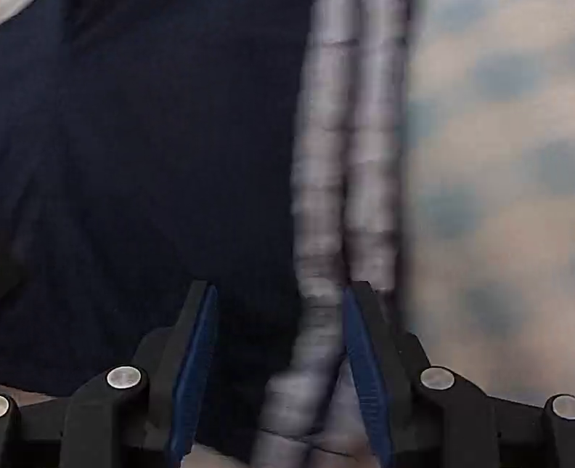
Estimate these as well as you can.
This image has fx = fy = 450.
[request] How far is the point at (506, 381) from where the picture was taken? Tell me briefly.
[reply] From the lens, the point at (506, 381) is about 3.9 inches away.
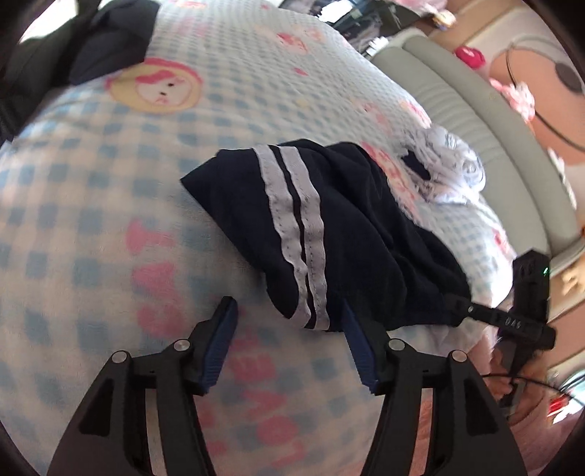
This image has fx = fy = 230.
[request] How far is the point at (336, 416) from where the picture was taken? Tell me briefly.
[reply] From the lens, the point at (336, 416) is about 4.6 inches away.
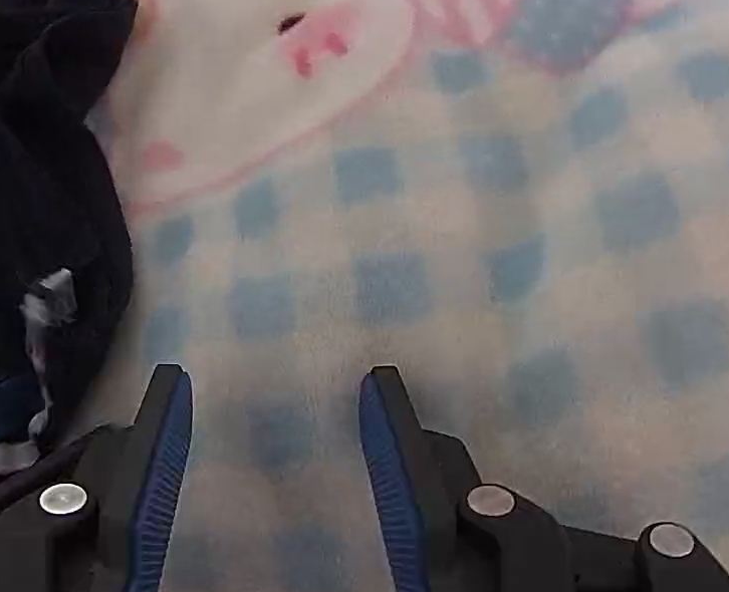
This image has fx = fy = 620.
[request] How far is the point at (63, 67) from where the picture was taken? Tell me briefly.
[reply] From the lens, the point at (63, 67) is about 7.2 inches away.
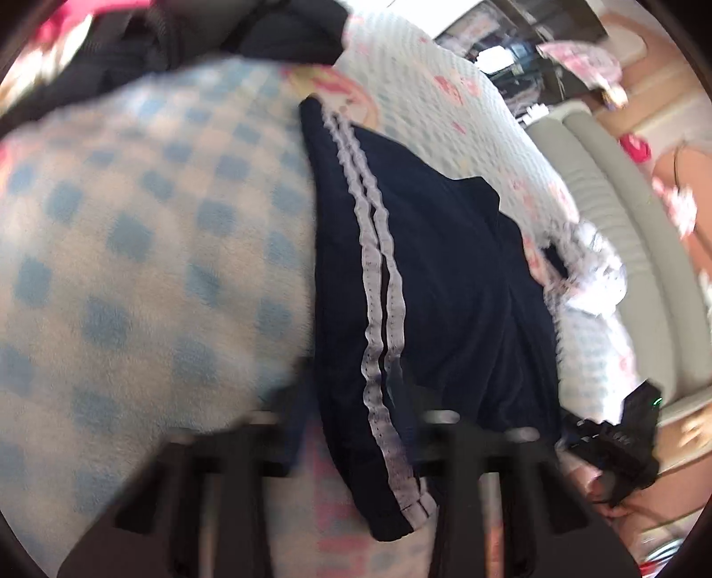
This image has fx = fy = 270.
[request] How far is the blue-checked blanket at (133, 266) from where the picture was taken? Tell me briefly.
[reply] From the lens, the blue-checked blanket at (133, 266) is about 2.7 inches away.
